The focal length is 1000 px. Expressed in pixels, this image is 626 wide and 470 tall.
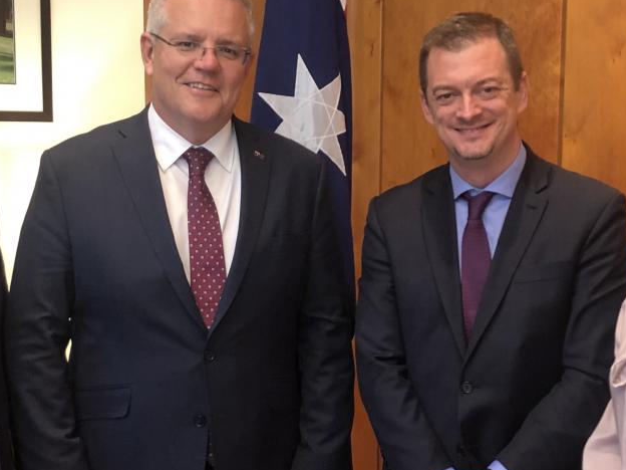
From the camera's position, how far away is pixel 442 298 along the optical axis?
186cm

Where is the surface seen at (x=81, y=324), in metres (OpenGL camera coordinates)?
(-0.42, -0.16, -1.80)

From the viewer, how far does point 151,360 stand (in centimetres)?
175

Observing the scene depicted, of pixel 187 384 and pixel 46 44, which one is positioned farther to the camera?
pixel 46 44

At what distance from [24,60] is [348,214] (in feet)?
3.67

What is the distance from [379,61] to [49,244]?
58.9 inches

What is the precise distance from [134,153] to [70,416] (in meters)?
0.49

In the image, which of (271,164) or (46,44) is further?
(46,44)

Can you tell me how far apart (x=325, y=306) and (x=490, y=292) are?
32 centimetres

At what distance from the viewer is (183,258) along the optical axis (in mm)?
1800

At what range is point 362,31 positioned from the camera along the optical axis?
3.05 m

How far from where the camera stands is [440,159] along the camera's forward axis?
276cm

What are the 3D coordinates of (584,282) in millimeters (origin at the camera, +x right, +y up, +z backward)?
(496, -88, -1833)

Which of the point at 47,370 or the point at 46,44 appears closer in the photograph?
the point at 47,370

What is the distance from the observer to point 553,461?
1.77m

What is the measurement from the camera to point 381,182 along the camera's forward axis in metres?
3.01

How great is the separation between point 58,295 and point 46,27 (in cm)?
140

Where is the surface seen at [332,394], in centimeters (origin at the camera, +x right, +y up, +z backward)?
(4, -30, -189)

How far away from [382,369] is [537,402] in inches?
11.5

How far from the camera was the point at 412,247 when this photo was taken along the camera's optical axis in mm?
1918

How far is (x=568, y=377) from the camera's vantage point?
5.92ft
